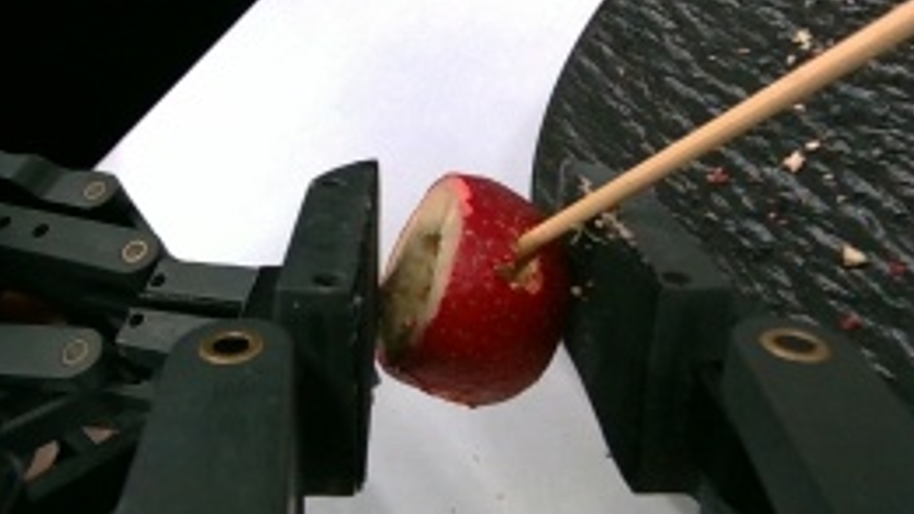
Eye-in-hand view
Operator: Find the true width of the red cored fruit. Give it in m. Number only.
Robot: 0.021
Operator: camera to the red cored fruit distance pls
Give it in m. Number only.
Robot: 0.086
